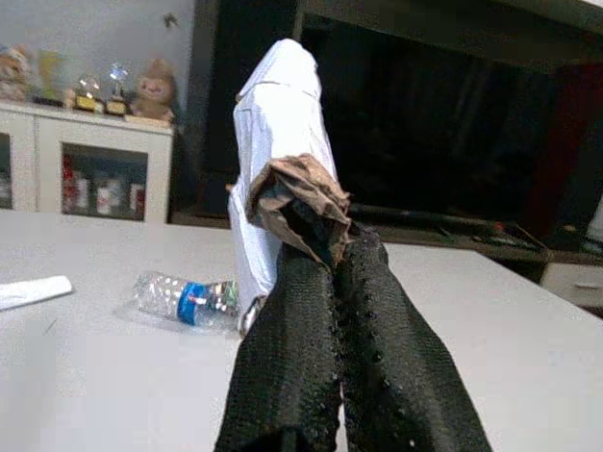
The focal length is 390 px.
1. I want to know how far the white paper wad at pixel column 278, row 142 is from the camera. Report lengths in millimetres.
about 103 mm
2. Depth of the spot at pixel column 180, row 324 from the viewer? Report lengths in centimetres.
about 43.5 cm
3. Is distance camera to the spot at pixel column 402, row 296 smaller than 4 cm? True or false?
false
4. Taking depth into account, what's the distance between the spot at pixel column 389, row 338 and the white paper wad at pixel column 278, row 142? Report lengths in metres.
about 0.061 m
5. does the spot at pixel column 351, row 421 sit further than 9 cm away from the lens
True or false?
false
